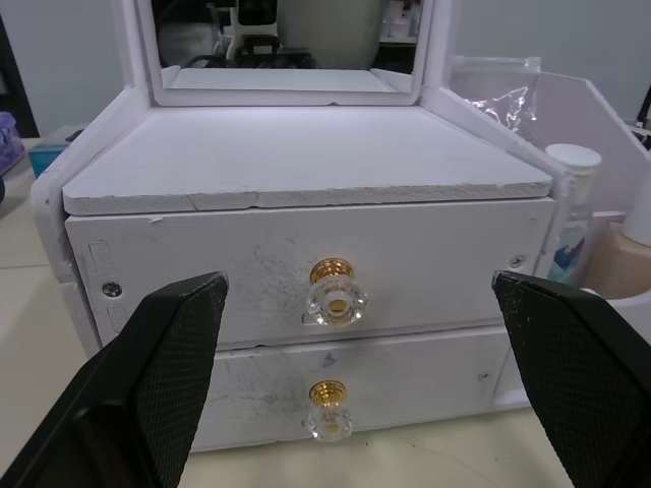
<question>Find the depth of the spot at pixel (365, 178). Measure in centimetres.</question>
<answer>12.9 cm</answer>
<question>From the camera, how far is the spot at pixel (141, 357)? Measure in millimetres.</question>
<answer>62 mm</answer>
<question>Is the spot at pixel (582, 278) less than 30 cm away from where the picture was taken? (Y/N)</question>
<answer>Y</answer>
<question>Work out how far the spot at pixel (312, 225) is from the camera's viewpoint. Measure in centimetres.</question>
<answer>11.9 cm</answer>
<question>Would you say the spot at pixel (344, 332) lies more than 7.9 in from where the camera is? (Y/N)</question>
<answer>N</answer>
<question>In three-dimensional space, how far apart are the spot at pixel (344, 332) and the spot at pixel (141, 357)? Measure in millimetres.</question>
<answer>89 mm</answer>
